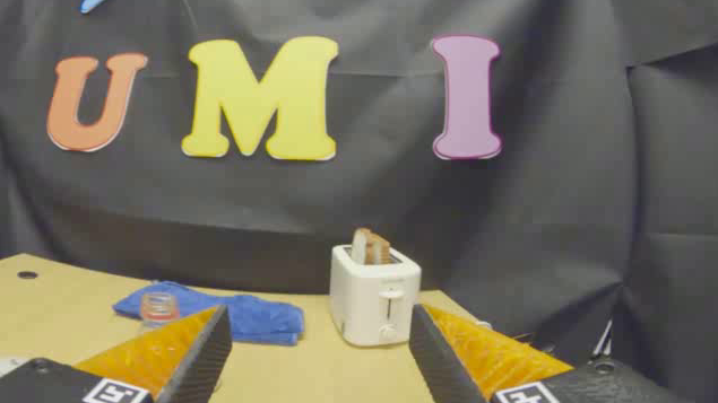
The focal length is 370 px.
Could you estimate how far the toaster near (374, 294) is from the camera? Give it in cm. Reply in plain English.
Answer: The toaster near (374, 294) sits 56.2 cm from the camera.
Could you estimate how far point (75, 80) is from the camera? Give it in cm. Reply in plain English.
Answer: Point (75, 80) sits 80.7 cm from the camera.
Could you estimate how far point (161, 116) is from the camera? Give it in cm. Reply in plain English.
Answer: Point (161, 116) sits 79.4 cm from the camera.
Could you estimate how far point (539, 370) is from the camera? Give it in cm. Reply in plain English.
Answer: Point (539, 370) sits 9.1 cm from the camera.
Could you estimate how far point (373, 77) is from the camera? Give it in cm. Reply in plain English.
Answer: Point (373, 77) sits 75.2 cm from the camera.
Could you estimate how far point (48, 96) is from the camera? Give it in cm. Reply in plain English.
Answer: Point (48, 96) sits 80.6 cm from the camera.
